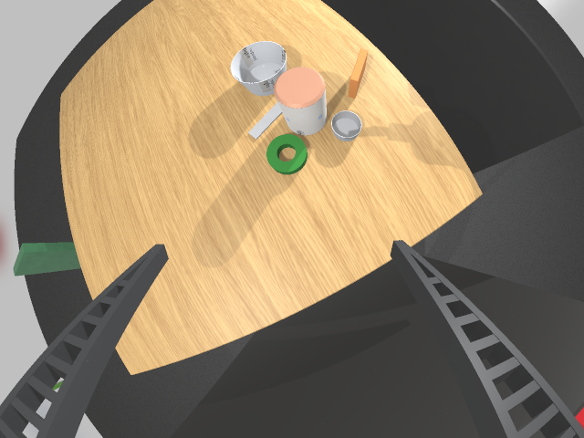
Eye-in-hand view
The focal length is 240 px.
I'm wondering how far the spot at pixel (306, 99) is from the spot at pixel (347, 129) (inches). 4.9 in
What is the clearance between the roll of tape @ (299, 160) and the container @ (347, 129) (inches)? 2.1 in
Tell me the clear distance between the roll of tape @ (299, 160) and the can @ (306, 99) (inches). 0.3 in
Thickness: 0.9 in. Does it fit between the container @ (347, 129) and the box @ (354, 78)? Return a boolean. true
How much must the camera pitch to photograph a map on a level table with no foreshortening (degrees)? 9°
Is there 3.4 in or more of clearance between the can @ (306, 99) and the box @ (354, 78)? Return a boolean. false
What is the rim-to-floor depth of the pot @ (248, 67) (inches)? 2.3 in
